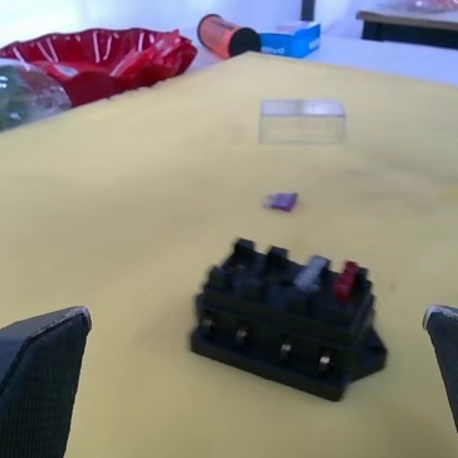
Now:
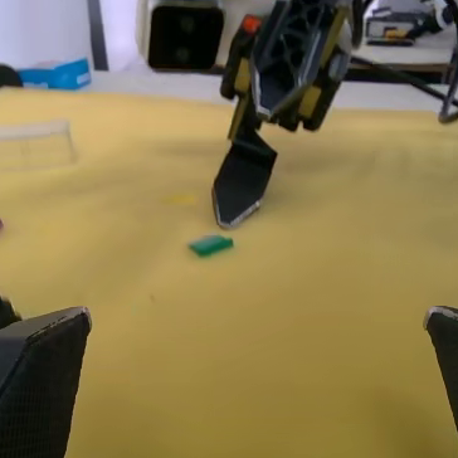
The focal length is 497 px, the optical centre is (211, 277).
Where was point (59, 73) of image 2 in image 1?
[297, 39]
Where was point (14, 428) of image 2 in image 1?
on the gripper
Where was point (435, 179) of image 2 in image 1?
out of view
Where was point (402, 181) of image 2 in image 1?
out of view
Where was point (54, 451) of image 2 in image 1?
on the gripper
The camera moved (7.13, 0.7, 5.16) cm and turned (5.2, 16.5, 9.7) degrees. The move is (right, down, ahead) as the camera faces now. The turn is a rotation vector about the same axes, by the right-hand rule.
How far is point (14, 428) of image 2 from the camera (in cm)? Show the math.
Same point in image 1: it moves with the camera, so can't triangulate
Depth ≈ 6.6 cm
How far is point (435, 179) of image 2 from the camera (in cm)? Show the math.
Same point in image 1: out of view, so can't triangulate
Depth ≈ 29.1 cm
